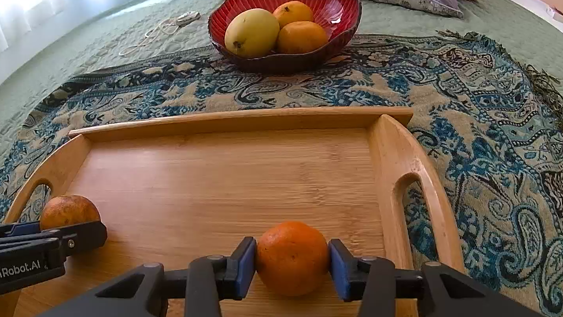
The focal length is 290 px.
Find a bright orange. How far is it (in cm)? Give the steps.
Position in the image: (292, 263)
Opposite edges: (292, 220), (292, 297)
Apparent size = 297 - 220 = 77 px
Physical size ~ 3.6 cm
Distance = focal length * physical size / apparent size = 290 * 3.6 / 77 = 13.6 cm
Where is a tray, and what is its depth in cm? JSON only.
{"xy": [239, 117], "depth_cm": 25.5}
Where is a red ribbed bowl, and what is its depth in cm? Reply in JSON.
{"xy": [333, 1], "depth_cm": 37.9}
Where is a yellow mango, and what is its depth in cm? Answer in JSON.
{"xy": [251, 32], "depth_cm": 33.5}
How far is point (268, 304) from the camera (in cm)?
15.8
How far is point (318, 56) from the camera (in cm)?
33.5
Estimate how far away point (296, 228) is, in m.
0.13
